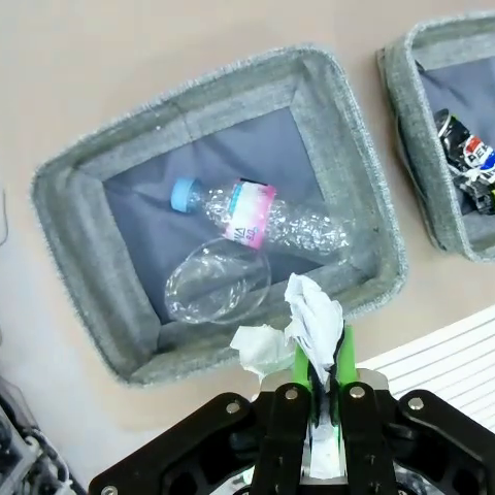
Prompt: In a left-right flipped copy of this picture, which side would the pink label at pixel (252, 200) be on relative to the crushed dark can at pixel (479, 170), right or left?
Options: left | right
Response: right

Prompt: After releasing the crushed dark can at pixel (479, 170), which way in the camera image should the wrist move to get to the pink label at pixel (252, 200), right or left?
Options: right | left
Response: left

